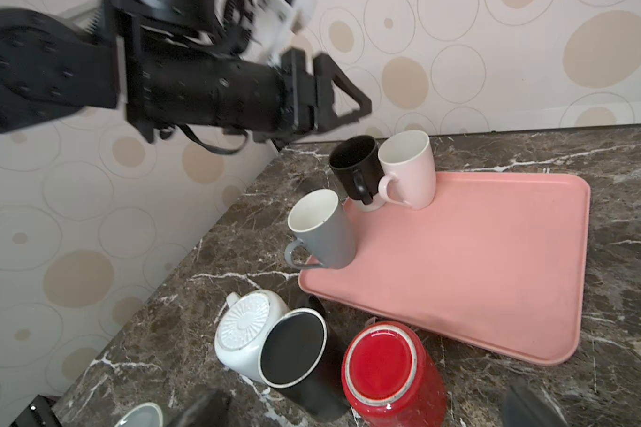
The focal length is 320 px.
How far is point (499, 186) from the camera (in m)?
0.492
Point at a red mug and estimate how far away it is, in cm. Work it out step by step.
Location: (394, 382)
Edges: (354, 409), (433, 363)
Size in the image = √((433 − 354)² + (409 − 363)²) = 91 px
True size ≈ 7.9 cm
Distance from the camera = focal length × true size ÷ size in the image = 320 × 7.9 ÷ 91 = 27.8 cm
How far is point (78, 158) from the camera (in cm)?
58.4
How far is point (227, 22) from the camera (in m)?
0.260
